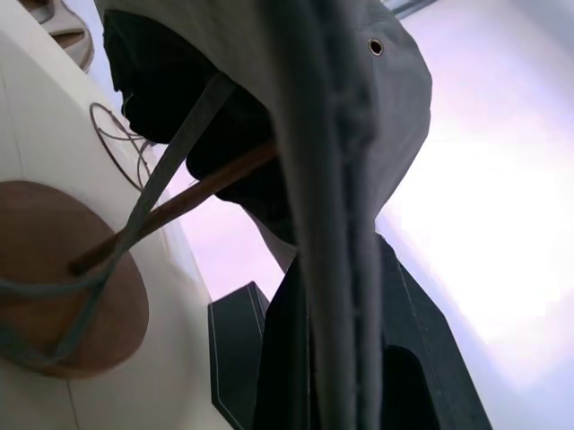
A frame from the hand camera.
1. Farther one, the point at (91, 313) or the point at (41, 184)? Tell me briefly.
The point at (41, 184) is more distant.
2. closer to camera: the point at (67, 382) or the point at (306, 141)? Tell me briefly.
Pretty sure it's the point at (306, 141).
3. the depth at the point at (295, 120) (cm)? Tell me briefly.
Depth: 6.0 centimetres.
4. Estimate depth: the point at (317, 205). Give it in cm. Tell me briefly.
It's roughly 6.0 centimetres from the lens.
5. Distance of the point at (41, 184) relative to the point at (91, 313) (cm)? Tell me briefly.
Best guess: 12.1 centimetres.
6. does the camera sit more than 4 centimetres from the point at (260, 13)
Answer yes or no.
Yes.
